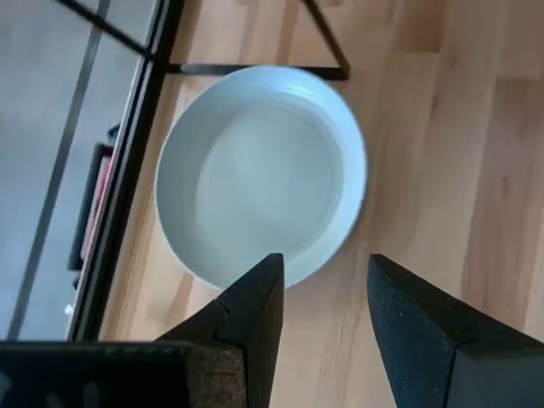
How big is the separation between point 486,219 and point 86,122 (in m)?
1.792

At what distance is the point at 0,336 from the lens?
5.627ft

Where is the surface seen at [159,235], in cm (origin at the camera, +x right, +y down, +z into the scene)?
(-11.2, 3.1, 37.4)

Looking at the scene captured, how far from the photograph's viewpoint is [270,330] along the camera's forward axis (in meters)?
0.078

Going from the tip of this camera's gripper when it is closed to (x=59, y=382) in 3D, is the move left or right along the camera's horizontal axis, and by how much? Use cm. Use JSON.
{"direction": "left", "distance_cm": 3.8}

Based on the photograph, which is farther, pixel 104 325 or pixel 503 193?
pixel 104 325

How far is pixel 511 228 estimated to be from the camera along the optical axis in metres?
0.248

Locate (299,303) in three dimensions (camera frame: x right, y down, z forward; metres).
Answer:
(0.023, 0.082, 0.303)

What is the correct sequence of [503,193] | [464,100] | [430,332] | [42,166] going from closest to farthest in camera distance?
[430,332], [503,193], [464,100], [42,166]

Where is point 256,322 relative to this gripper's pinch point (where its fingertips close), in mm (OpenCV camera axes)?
(-20, 1, -43)

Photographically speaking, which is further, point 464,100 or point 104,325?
point 104,325

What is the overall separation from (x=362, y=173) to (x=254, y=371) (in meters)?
0.228

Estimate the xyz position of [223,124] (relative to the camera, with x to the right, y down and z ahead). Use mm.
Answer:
(-45, -76, 354)

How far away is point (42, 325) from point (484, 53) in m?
1.879

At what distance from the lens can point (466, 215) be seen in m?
0.262

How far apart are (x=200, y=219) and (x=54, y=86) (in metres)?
1.875

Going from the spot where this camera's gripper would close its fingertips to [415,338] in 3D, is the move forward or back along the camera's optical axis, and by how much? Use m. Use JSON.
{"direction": "back", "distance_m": 0.037}

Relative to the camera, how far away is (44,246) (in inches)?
66.48

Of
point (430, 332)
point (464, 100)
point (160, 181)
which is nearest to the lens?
point (430, 332)

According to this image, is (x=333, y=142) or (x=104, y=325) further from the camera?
(x=104, y=325)

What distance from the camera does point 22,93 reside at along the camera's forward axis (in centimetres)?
193.7

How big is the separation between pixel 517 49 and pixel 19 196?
2.071 meters

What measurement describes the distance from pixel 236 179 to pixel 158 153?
0.102 m

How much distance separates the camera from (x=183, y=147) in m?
0.355

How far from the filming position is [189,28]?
1.323 ft

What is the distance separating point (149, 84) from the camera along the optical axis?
393 millimetres

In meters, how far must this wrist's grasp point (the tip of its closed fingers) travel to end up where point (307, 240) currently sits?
0.193
